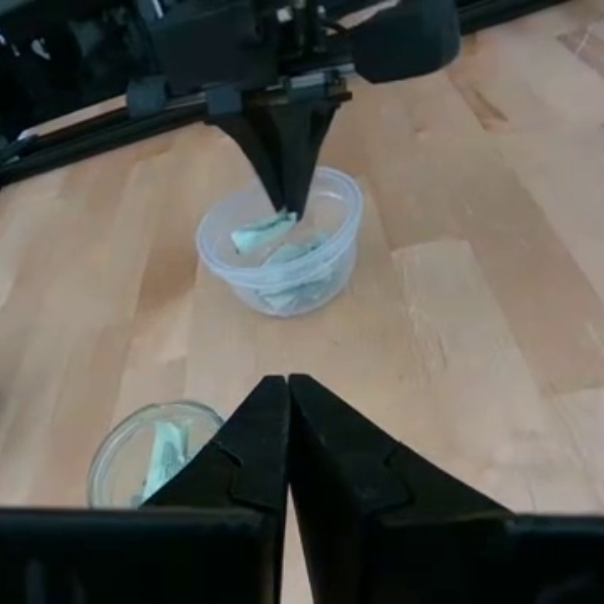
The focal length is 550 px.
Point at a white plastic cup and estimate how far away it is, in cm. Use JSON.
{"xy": [287, 287], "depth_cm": 31.2}
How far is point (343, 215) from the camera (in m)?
0.34
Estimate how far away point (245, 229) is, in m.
0.33
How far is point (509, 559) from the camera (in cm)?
3.5
